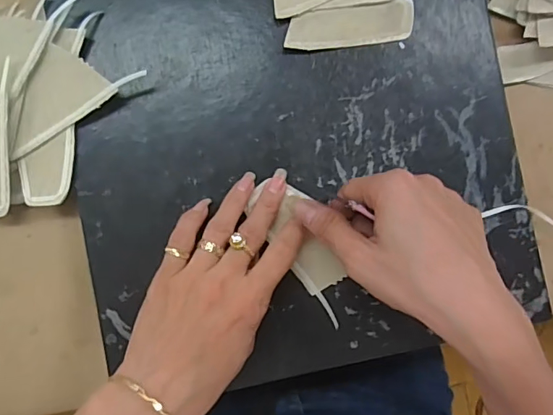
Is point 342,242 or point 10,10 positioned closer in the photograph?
point 342,242

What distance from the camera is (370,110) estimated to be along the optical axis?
335 millimetres

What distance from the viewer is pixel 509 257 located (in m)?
0.35

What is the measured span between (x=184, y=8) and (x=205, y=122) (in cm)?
7.9

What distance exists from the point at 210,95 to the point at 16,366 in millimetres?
222

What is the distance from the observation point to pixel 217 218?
30.2 cm

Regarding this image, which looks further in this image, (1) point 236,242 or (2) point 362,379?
(2) point 362,379

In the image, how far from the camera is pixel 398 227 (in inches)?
10.10

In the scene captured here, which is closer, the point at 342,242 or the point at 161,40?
the point at 342,242

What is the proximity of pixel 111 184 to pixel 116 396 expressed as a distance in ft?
0.42

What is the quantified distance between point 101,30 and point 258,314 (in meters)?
0.21

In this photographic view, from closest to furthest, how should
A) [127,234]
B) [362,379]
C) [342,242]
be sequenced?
1. [342,242]
2. [127,234]
3. [362,379]

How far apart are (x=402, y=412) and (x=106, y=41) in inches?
15.33

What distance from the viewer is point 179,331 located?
27.7 cm

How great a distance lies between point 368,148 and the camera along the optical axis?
334 millimetres

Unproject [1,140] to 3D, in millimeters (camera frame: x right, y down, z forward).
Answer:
(-174, -43, 304)

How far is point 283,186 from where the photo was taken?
32.0cm

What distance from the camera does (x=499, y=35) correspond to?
0.37 meters

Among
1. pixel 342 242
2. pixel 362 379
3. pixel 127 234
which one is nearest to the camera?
pixel 342 242

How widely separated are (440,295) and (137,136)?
0.687 feet

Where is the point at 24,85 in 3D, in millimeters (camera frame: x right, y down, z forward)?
(-162, -79, 305)

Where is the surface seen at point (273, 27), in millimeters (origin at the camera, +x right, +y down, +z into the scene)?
(-2, -125, 326)

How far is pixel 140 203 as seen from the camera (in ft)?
1.04
